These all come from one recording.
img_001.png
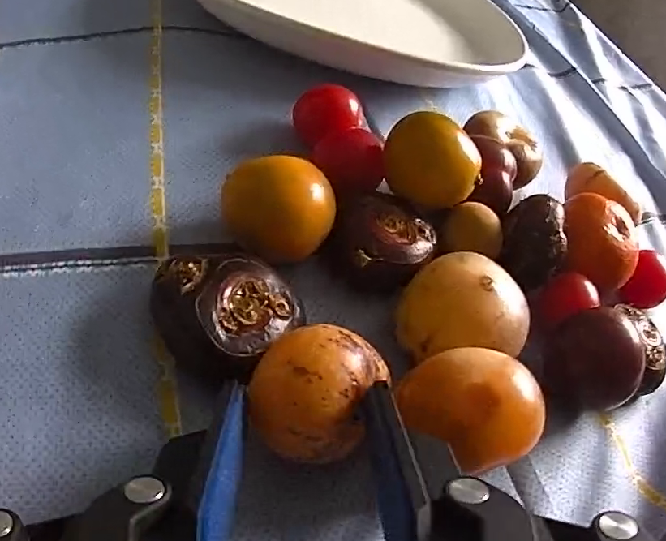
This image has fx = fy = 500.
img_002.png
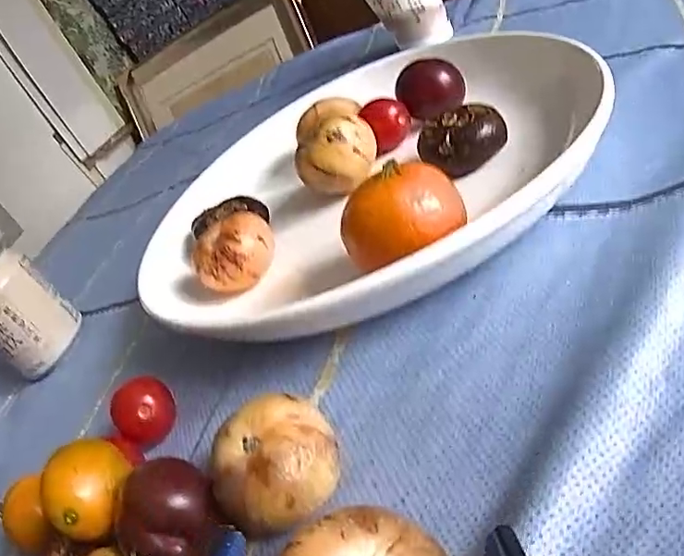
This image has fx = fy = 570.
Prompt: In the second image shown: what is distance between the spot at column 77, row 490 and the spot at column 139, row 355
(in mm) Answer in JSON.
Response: {"result_mm": 144}

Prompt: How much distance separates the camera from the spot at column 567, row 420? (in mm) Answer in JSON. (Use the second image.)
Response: {"result_mm": 145}

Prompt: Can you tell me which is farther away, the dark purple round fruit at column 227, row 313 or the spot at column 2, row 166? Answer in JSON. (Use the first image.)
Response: {"result": "spot at column 2, row 166"}

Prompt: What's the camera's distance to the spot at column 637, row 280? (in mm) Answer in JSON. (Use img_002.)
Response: {"result_mm": 169}

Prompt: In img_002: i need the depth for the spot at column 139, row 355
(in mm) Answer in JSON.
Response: {"result_mm": 308}

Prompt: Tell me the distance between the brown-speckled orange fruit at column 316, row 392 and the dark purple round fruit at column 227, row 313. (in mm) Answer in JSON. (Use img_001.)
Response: {"result_mm": 39}

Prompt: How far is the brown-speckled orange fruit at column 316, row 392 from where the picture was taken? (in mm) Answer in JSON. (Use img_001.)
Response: {"result_mm": 114}

